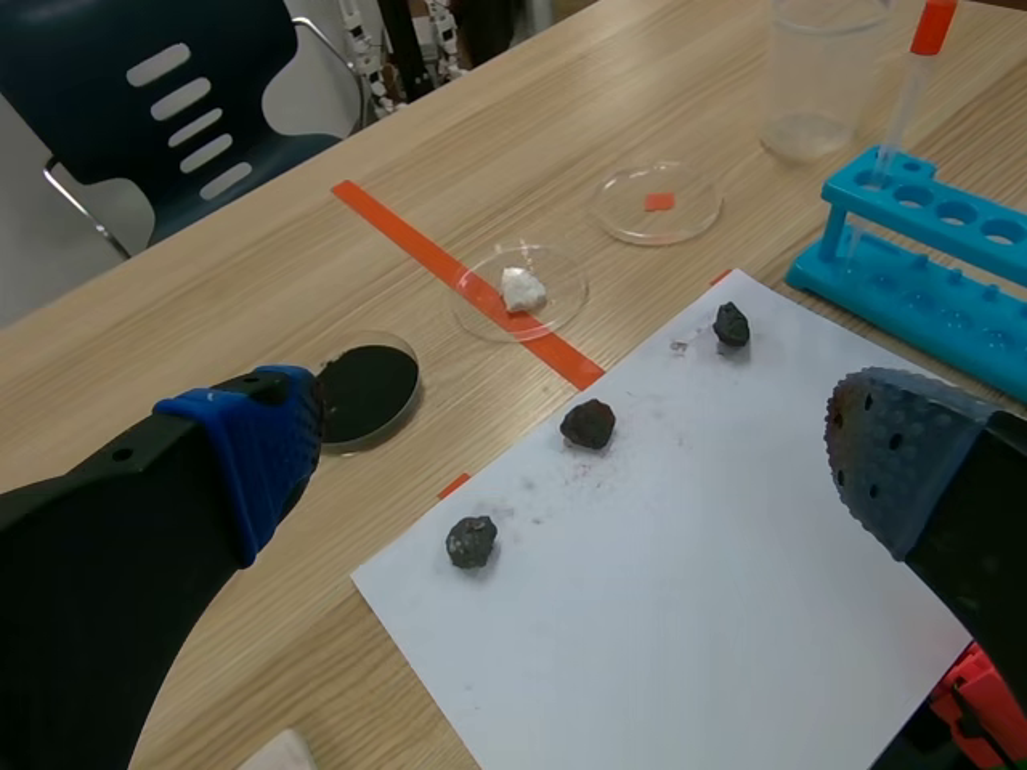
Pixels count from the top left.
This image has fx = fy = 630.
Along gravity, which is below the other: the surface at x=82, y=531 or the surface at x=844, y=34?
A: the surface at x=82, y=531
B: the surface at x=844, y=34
B
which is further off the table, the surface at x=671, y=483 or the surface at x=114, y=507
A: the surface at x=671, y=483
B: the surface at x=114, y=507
B
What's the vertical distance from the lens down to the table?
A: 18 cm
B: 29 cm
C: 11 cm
B
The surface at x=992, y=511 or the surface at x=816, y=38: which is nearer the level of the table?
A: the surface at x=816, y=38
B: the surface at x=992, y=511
A
